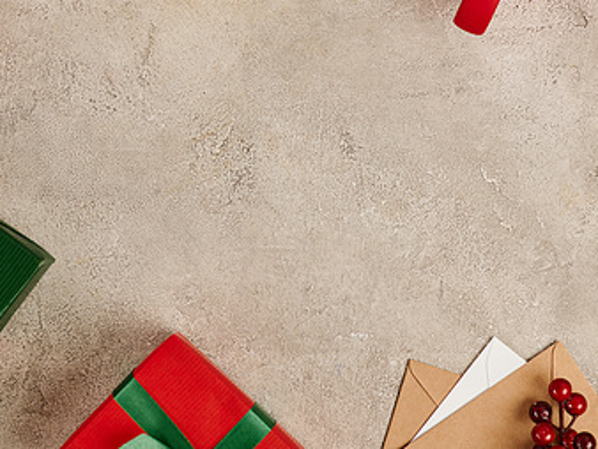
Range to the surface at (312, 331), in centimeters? 58.9
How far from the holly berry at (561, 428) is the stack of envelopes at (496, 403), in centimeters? 3.9
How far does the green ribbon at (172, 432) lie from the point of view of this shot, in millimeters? 529
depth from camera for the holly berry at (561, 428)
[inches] 22.5
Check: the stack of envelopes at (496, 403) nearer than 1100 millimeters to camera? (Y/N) Y.
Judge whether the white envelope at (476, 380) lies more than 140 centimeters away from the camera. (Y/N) N.
